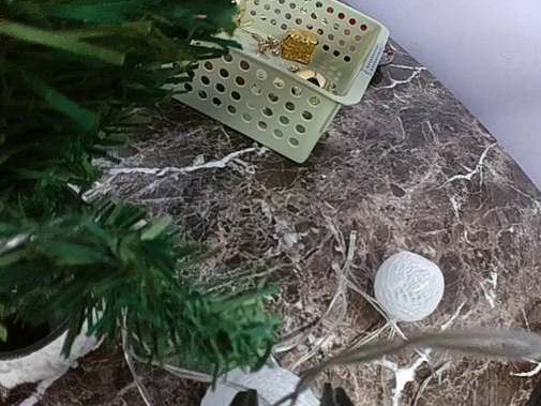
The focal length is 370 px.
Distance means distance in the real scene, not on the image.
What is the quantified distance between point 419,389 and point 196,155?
0.249m

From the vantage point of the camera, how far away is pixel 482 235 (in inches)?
13.67

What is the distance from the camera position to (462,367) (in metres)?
0.246

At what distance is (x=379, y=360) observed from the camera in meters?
0.234

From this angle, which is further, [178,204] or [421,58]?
[421,58]

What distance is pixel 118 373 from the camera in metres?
0.183

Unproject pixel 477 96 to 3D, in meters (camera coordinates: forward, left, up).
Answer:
(0.567, -0.368, 0.191)

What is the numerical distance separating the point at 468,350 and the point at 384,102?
0.306m

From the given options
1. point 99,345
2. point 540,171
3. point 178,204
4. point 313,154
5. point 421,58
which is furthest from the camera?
point 421,58

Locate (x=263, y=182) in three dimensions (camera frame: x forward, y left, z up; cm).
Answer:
(29.7, 0.6, 1.6)

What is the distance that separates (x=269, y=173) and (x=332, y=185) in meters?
0.058

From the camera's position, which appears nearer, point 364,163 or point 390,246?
point 390,246

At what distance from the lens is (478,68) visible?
1.792 ft

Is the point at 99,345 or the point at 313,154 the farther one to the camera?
the point at 313,154

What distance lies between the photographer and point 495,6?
1.566 feet

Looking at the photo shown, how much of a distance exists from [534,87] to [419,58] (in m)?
0.234

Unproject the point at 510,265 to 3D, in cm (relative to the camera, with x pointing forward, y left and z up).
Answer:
(33.5, -25.9, -6.7)

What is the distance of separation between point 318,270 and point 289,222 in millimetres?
44

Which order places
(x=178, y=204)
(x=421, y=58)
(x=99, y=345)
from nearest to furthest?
(x=99, y=345) → (x=178, y=204) → (x=421, y=58)

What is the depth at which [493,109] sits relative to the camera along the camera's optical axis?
21.59 inches

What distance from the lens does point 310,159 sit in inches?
13.04

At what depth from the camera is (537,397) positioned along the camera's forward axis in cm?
24.4

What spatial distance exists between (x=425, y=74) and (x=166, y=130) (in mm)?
444
